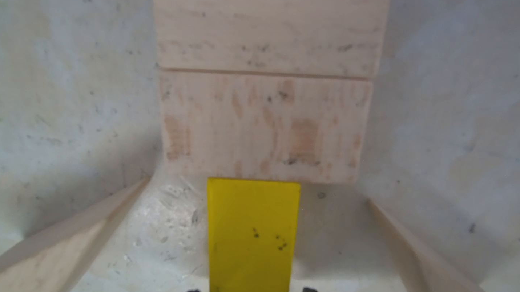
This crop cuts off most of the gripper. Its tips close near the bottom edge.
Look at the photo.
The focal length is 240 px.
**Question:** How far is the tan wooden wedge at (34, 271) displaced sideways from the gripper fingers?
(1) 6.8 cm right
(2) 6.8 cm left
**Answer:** (2)

